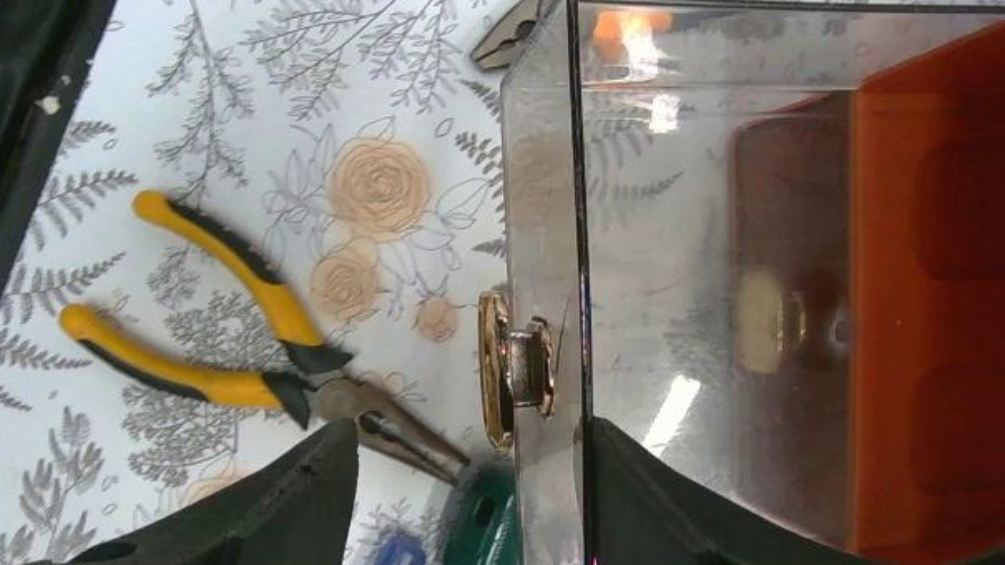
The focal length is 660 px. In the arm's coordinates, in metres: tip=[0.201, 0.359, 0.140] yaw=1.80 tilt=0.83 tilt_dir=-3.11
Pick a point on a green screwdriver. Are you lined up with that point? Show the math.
Green screwdriver: pixel (482, 542)
Where the gripper would land if it went straight down: (411, 374)
Gap right in the image ≈ 0.025 m
Gap up in the image ≈ -0.064 m
Image right, in the arm's axes = (cos(yaw), sin(yaw)) = (cos(1.80), sin(1.80)) = (-0.227, 0.974)
Image up, in the arm's axes = (-sin(yaw), cos(yaw)) = (-0.974, -0.227)
Move = gap right · image right + gap up · image up = 0.025 · (-0.227, 0.974) + (-0.064) · (-0.974, -0.227) = (0.057, 0.039) m
Goal = tip + move = (0.201, 0.359) + (0.057, 0.039) = (0.258, 0.398) m
Distance to move = √(0.057² + 0.039²) = 0.069 m
Lined up (within 0.02 m)? 0.069 ≥ 0.02, so no
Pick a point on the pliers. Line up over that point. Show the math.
Pliers: pixel (313, 388)
Where the gripper would land if it went straight down: (411, 374)
Gap right in the image ≈ -0.039 m
Gap up in the image ≈ -0.004 m
Image right, in the arm's axes = (cos(yaw), sin(yaw)) = (cos(1.80), sin(1.80)) = (-0.227, 0.974)
Image up, in the arm's axes = (-sin(yaw), cos(yaw)) = (-0.974, -0.227)
Move = gap right · image right + gap up · image up = -0.039 · (-0.227, 0.974) + (-0.004) · (-0.974, -0.227) = (0.013, -0.037) m
Goal = tip + move = (0.201, 0.359) + (0.013, -0.037) = (0.214, 0.322) m
Distance to move = √(0.013² + (-0.037)²) = 0.039 m
Lined up already (within 0.02 m)? 0.039 ≥ 0.02, so no
